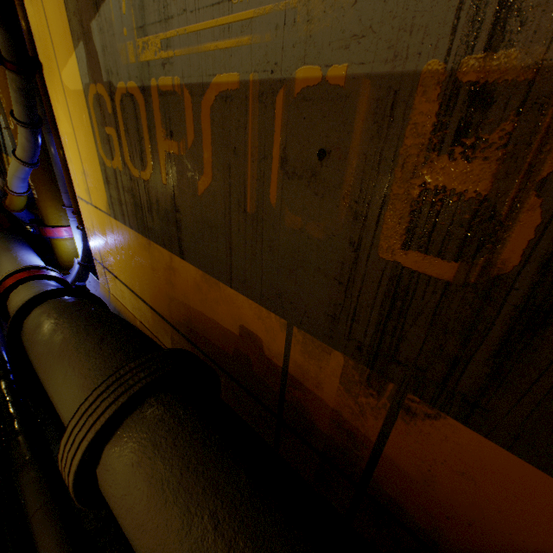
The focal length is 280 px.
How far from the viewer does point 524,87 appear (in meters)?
0.84

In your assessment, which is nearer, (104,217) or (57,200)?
(104,217)

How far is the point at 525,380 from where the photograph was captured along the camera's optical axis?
3.56ft

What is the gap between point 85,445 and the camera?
4.44 feet

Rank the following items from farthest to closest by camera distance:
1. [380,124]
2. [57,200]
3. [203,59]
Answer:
[57,200] → [203,59] → [380,124]

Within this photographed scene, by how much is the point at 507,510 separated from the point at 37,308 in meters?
3.97

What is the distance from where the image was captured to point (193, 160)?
81.1 inches

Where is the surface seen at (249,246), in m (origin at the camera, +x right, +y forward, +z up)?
(-0.19, 1.95, 0.21)

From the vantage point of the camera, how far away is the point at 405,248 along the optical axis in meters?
1.23

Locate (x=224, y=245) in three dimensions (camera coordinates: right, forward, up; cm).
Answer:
(-41, 215, 24)

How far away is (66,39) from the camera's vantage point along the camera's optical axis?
2.84 m

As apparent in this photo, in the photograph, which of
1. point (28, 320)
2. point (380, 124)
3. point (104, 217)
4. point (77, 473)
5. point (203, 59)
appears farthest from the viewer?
point (104, 217)

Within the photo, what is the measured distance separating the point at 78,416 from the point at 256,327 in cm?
120

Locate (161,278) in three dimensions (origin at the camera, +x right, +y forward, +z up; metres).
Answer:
(-1.32, 3.17, -0.02)

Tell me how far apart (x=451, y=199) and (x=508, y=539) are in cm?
166

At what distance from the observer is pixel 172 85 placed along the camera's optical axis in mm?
1957

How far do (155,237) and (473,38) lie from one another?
2801 mm

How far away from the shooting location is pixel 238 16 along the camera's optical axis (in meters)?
1.43

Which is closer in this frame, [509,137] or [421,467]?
[509,137]

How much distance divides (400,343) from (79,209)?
218 inches

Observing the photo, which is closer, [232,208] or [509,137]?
[509,137]

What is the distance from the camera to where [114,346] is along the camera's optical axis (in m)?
1.92

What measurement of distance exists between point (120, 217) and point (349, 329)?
3.14 m
